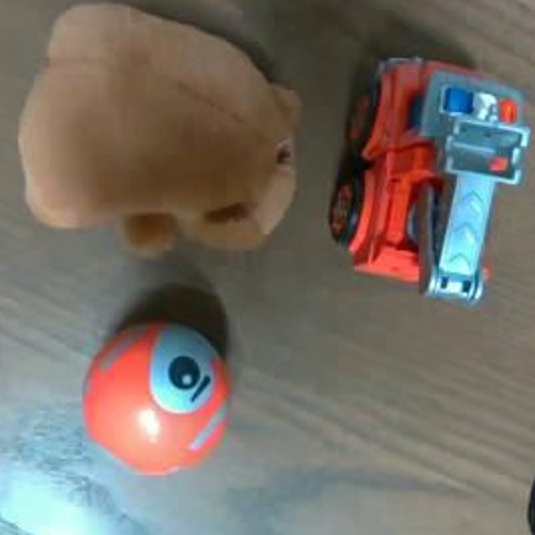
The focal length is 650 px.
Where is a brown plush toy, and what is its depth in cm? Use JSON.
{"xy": [159, 121], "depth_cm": 21.4}
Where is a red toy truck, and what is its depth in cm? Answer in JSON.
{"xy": [435, 141], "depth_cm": 23.8}
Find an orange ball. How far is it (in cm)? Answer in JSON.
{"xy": [155, 399], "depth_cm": 23.4}
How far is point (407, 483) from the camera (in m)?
0.295
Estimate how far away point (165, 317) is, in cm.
29.4
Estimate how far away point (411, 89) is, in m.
0.264
